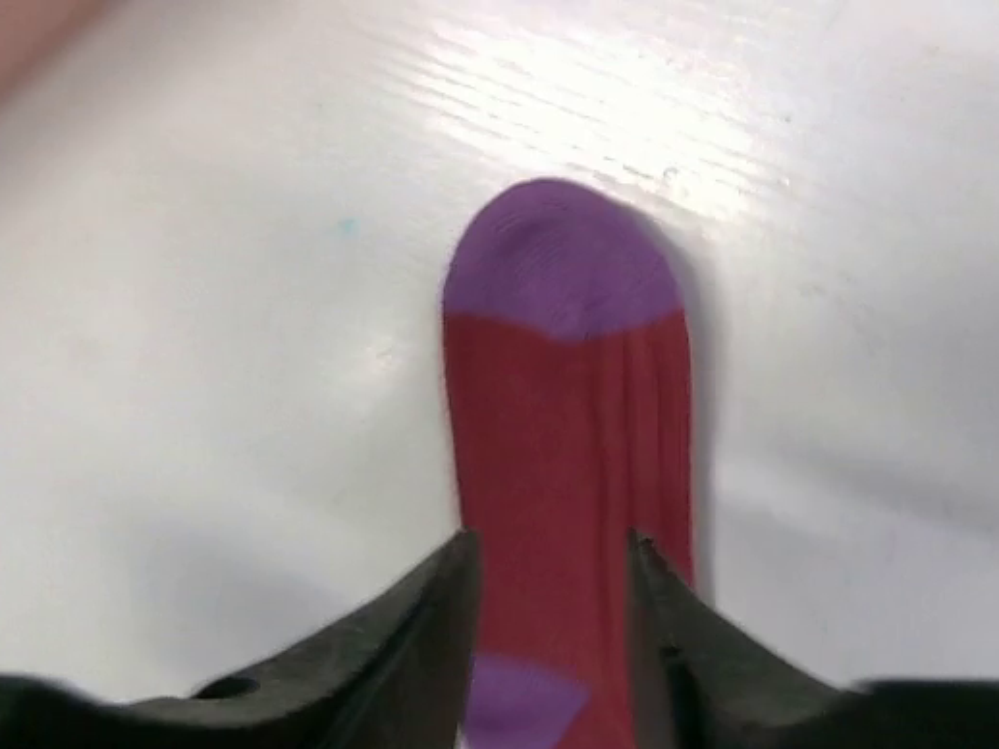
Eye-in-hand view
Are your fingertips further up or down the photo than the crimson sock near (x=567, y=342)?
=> down
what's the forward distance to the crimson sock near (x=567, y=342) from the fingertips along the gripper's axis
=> about 8.2 cm
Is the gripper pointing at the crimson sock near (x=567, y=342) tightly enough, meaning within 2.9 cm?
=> yes
